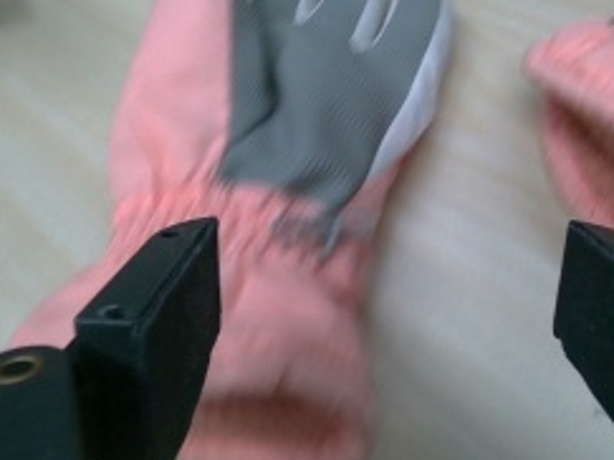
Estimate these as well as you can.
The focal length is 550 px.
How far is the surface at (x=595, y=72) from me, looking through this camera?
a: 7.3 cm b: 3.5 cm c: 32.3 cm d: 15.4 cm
d: 15.4 cm
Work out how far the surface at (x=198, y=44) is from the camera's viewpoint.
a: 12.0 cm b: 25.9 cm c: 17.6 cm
c: 17.6 cm
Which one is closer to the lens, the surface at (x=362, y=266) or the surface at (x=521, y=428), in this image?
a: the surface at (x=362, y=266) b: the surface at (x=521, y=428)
b: the surface at (x=521, y=428)
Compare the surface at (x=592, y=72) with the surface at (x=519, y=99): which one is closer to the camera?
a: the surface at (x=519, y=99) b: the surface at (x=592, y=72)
b: the surface at (x=592, y=72)
